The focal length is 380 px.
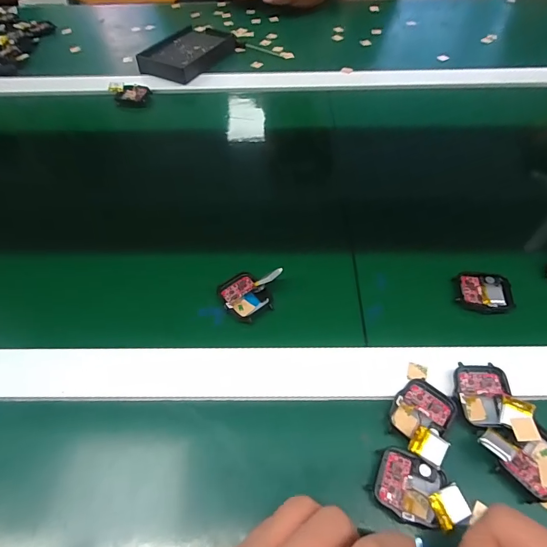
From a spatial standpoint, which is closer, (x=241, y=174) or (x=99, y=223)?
(x=99, y=223)

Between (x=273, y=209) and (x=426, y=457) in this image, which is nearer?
(x=426, y=457)

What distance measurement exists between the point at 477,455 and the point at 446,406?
1.45 inches

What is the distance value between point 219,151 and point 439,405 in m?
0.90

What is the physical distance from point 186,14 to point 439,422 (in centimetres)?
78.8

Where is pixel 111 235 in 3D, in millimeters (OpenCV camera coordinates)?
(-390, -92, 917)

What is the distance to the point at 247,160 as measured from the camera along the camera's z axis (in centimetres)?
103.9

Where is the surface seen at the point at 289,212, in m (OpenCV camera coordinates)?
(0.047, -0.178, 1.121)

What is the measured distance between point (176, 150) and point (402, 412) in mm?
883

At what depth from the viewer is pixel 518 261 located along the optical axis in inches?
13.86

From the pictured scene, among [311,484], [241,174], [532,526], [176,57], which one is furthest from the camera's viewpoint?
[241,174]

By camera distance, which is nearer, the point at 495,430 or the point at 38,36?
the point at 495,430

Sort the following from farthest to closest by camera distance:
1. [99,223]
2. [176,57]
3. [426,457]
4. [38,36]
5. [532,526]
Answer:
1. [99,223]
2. [38,36]
3. [176,57]
4. [426,457]
5. [532,526]

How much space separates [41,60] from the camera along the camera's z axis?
2.009 feet

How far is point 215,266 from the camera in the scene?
1052 mm

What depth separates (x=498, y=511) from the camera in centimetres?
19.2

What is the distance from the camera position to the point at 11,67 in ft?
1.91

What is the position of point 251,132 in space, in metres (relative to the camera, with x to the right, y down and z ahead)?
(-0.058, -0.362, 0.982)

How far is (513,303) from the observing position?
0.33 m

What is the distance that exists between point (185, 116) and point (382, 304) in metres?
0.48

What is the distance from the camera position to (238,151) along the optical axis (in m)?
1.02

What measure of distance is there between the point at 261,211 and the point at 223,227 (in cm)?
11.8

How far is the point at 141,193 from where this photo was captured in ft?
3.11
